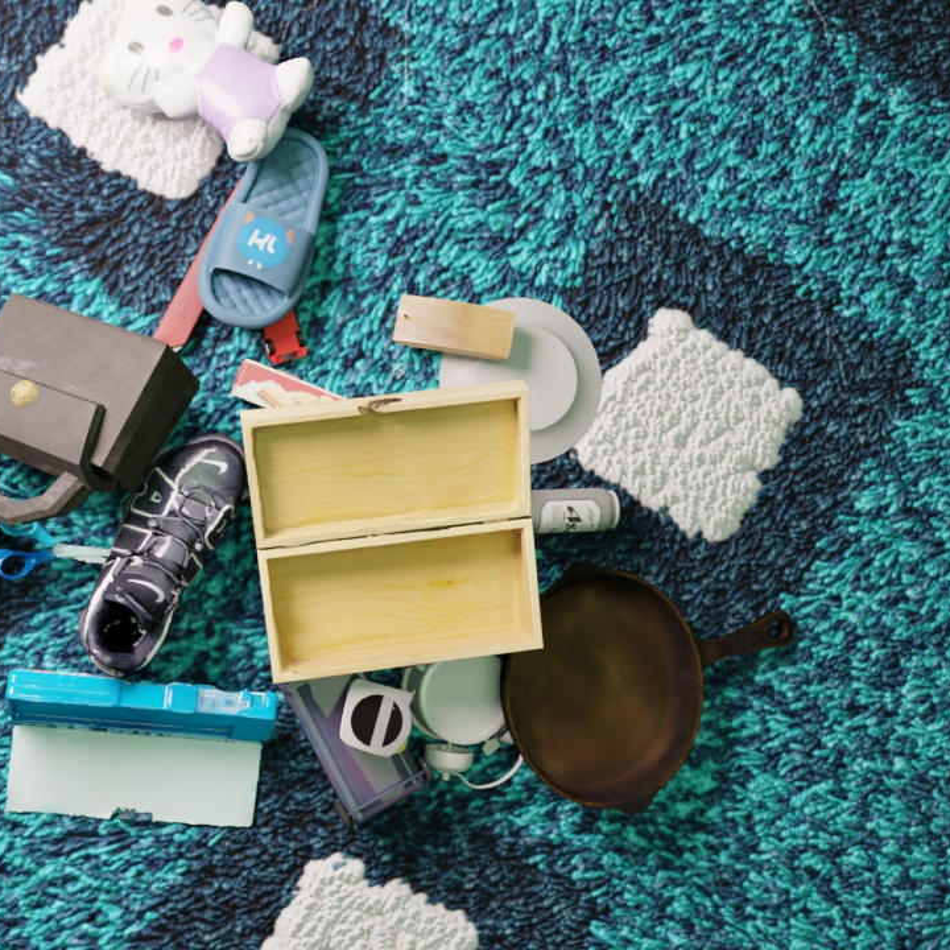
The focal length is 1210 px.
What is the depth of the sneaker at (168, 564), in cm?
109.6
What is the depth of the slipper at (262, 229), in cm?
116.7
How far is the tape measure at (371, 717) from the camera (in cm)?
111.2
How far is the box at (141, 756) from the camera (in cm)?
115.3
